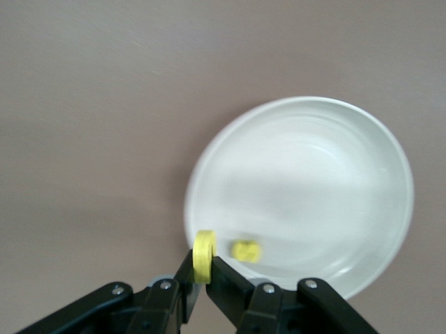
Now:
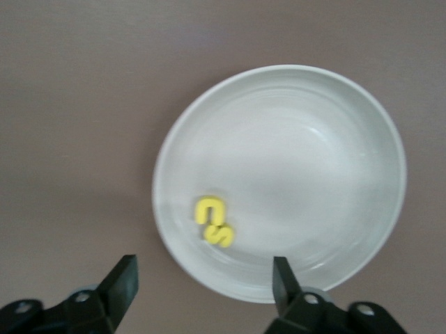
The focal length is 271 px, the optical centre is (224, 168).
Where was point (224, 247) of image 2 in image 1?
[253, 263]
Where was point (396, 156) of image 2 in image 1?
[401, 167]
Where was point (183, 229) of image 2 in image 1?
hidden
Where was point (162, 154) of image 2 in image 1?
[193, 184]
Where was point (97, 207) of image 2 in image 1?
[134, 235]
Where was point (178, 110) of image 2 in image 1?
[202, 143]
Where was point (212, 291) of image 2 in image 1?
hidden
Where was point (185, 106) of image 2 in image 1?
[208, 139]
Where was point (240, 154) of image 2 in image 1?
[259, 177]
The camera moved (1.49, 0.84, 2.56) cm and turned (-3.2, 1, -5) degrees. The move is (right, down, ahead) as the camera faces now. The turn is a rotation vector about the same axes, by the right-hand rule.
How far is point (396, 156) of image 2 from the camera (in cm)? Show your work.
Same point in image 1: (401, 167)
Lens distortion: small
Without the rotation = (401, 167) rotated by (3.2, -1, 5) degrees = (394, 167)
Shift in y = 167 - 156 = 11 px
Pixels from centre = 167 - 168 = -1 px
Depth = (focal length * move down - pixels from centre * move ahead) / shift = (271 * 0.84 - (-1) * 2.56) / 11 = (227.64 - (-2.56)) / 11 = 230.2 / 11 = 20.9 cm
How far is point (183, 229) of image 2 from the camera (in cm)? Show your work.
Same point in image 1: hidden, so can't triangulate
Depth by eye ≈ 22.8 cm
